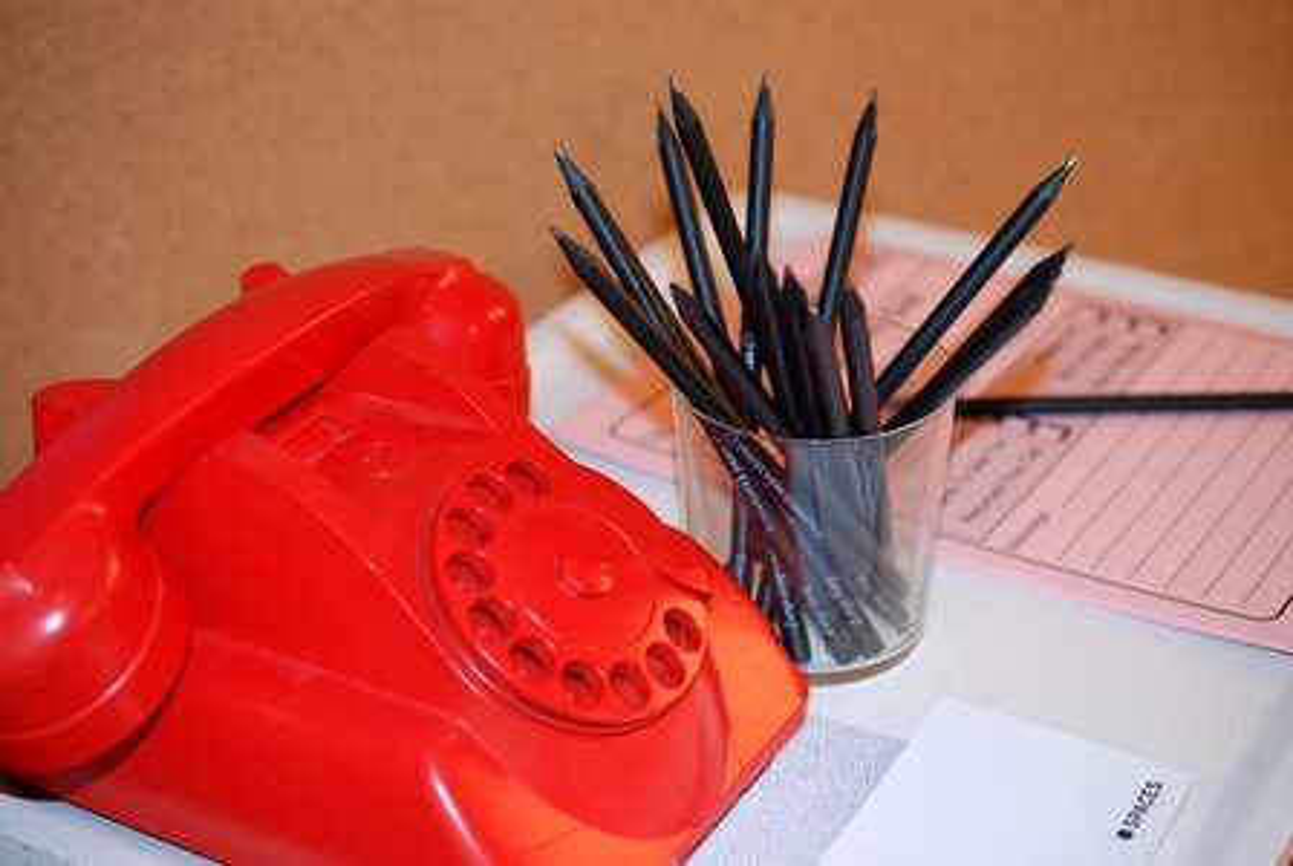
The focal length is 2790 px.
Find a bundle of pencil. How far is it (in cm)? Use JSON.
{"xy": [798, 370], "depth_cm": 77.4}
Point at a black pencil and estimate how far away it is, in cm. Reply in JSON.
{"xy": [971, 281], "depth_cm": 78.4}
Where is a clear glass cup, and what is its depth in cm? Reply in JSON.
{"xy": [821, 529], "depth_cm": 79.8}
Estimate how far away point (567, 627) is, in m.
0.731
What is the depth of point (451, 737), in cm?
70.8
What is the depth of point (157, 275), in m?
0.871
